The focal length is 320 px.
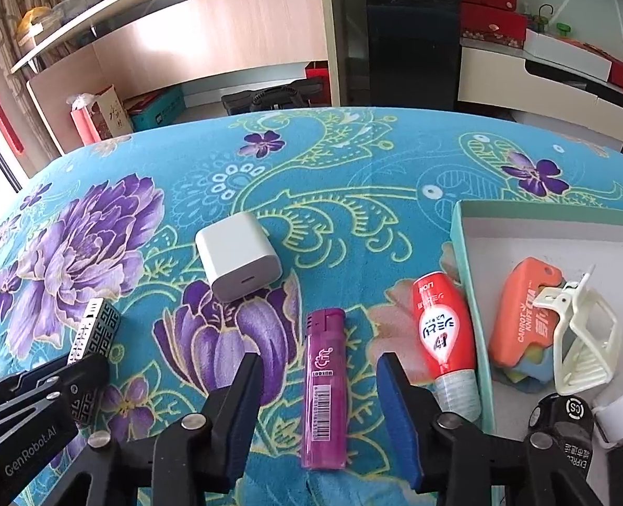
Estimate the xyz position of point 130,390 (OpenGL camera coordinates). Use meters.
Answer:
(-0.104, -0.076, -0.150)

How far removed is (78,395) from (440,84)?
1.254 metres

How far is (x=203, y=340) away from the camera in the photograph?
0.554 feet

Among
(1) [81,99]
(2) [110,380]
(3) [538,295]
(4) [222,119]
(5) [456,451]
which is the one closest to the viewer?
(5) [456,451]

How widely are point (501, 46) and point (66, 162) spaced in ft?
4.665

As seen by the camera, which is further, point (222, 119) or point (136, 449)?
point (222, 119)

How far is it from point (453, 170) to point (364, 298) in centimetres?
13.7

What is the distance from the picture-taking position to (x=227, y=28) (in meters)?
1.065

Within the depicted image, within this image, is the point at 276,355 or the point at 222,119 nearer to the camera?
the point at 276,355

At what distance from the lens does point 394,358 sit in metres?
0.105

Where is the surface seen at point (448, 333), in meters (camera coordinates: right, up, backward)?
(0.062, -0.036, -0.133)

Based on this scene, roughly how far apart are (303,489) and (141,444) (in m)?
0.081

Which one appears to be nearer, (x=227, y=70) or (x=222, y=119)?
(x=222, y=119)

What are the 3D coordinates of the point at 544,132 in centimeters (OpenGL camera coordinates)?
(24.9, 13.7, -26.1)

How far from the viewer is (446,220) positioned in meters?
0.203

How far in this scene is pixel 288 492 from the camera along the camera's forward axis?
111mm

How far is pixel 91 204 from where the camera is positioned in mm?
281

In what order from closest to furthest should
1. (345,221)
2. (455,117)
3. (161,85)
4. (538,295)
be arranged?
(538,295), (345,221), (455,117), (161,85)

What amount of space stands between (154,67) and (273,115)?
135.7cm

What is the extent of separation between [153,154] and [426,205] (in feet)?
0.953

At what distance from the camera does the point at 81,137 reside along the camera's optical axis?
1.078 meters

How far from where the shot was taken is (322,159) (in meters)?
0.255

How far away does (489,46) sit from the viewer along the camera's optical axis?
0.889 m
